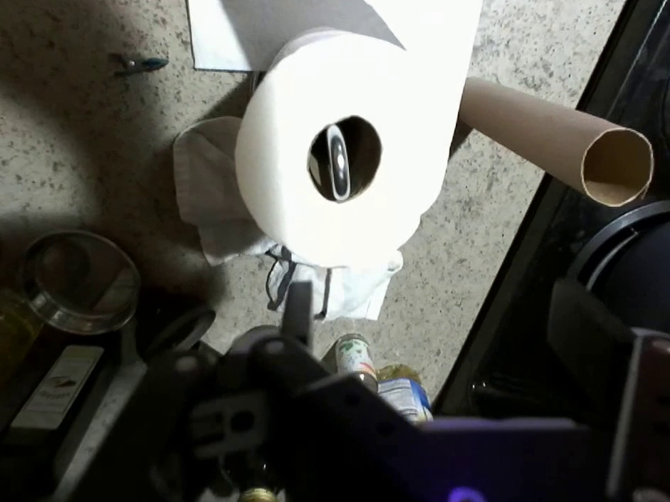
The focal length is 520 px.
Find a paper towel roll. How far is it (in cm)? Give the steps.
Position in the image: (340, 80)
Edge pixels: (236, 165), (421, 136)
Apparent size = √((421 - 236)² + (165 - 136)²) = 187 px
Physical size ≈ 10.0 cm
Depth = focal length × physical size / apparent size = 520 × 10.0 / 187 = 27.8 cm
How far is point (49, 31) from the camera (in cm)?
50.1
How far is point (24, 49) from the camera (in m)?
0.505
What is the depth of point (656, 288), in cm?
52.0
